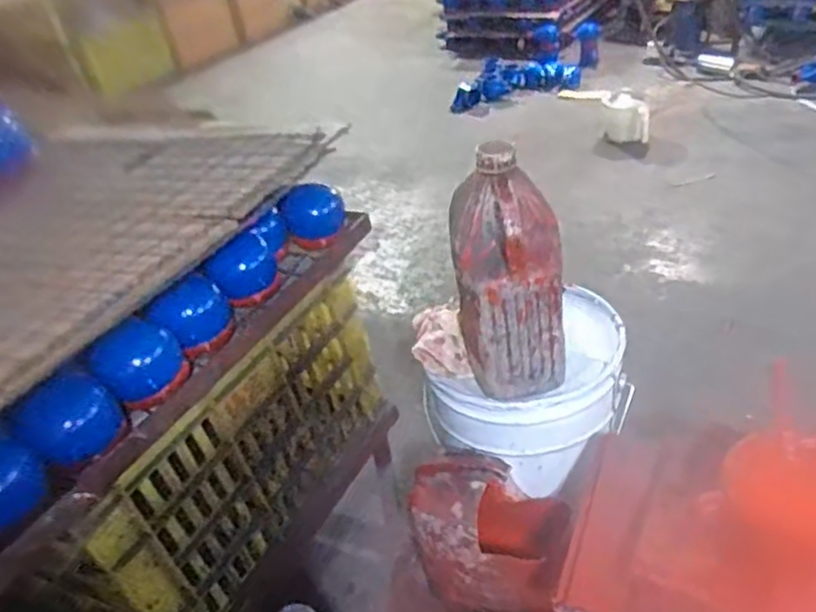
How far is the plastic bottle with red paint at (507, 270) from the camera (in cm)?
82.1
